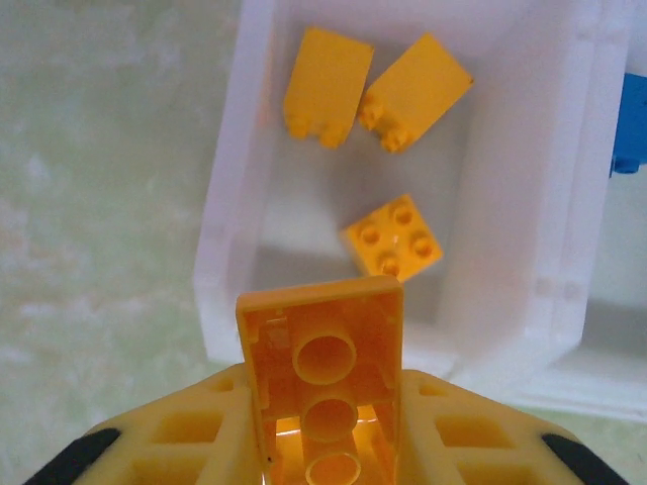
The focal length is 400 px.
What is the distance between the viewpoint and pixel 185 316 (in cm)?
20.3

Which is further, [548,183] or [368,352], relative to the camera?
[548,183]

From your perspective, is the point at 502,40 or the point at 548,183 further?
the point at 502,40

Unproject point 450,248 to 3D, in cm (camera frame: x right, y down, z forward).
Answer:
(6.6, 0.3, 20.8)

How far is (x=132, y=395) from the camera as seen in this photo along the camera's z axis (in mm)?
202

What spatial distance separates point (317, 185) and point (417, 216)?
0.193ft

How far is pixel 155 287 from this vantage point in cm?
20.2

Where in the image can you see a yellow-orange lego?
(321,369)

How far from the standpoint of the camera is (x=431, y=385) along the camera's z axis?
81 millimetres

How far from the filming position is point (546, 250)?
13.4 centimetres

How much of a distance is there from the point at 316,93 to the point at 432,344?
0.397 feet

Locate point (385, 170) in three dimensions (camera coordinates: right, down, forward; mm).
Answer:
(32, -38, 208)

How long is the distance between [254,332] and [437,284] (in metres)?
0.15

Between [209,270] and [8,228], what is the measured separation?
141 millimetres

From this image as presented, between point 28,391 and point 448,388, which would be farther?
point 28,391

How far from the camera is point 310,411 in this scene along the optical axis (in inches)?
3.31

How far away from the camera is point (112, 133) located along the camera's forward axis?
0.20 m

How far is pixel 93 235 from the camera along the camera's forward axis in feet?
0.66
